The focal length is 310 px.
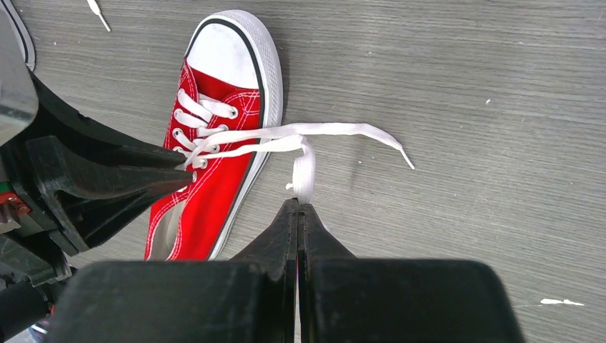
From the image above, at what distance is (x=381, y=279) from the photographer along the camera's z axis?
33mm

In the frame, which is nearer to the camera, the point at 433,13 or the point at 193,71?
the point at 433,13

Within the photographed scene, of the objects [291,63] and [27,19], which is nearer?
[291,63]

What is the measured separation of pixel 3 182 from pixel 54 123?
0.121 feet

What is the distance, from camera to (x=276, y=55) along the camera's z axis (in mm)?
239

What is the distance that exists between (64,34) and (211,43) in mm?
221

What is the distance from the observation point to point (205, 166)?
0.818 feet

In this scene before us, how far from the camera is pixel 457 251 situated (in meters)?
0.252

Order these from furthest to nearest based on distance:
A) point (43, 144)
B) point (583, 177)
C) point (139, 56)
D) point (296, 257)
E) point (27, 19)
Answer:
point (27, 19) > point (139, 56) > point (583, 177) > point (43, 144) > point (296, 257)

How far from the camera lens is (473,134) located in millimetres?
229

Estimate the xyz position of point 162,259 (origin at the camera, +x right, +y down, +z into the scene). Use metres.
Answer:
(-0.128, 0.078, 0.277)

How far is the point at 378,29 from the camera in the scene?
9.16 inches

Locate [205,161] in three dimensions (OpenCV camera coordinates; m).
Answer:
(-0.080, -0.009, 0.249)

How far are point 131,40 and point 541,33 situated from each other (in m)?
0.347

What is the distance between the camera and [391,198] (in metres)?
0.259

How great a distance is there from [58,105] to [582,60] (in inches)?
11.97

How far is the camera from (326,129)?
0.262 meters

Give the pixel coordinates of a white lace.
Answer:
[314, 131]
